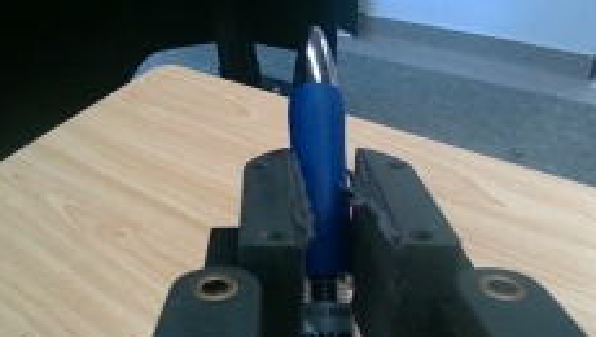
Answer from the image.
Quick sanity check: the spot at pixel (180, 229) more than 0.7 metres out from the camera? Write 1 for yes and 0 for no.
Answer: 0
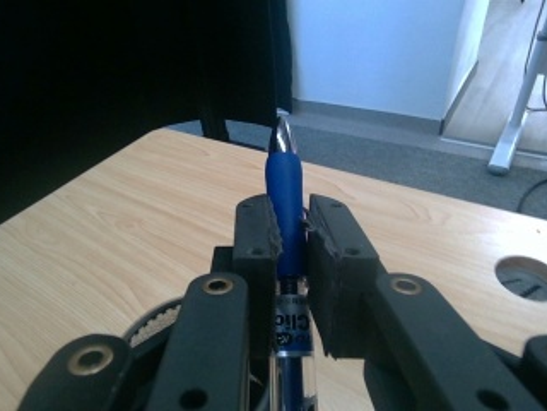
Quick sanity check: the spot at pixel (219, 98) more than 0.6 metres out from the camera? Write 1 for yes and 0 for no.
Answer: 1
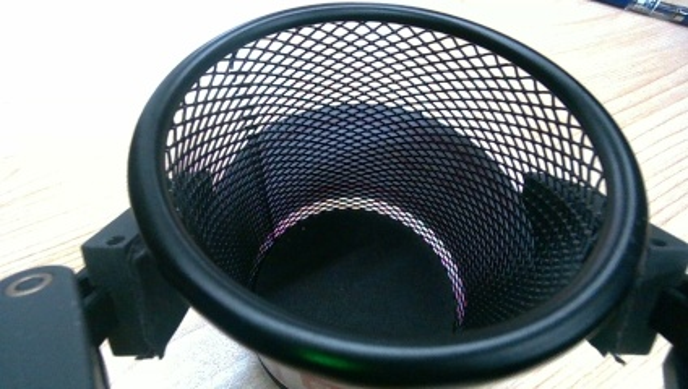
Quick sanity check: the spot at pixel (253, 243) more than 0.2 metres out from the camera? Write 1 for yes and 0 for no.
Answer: 0
